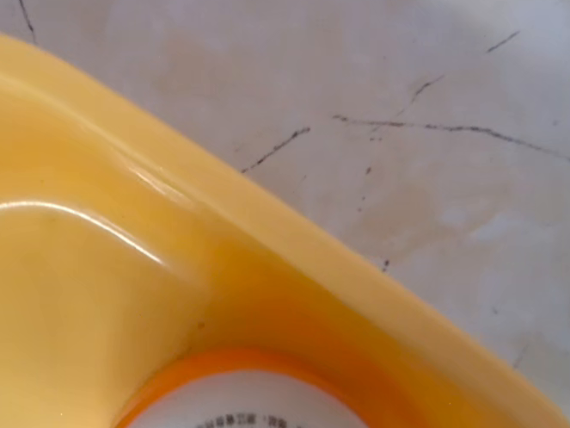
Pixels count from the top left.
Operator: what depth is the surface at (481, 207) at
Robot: Around 0.151 metres
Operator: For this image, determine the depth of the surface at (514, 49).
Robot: Around 0.156 metres
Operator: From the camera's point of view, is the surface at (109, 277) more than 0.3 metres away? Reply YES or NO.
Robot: NO
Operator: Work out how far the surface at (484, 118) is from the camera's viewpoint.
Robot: Around 0.153 metres
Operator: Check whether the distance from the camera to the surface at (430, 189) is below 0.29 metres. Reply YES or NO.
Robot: YES
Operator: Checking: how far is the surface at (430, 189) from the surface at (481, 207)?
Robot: Around 0.013 metres
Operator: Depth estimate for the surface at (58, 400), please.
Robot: Around 0.135 metres
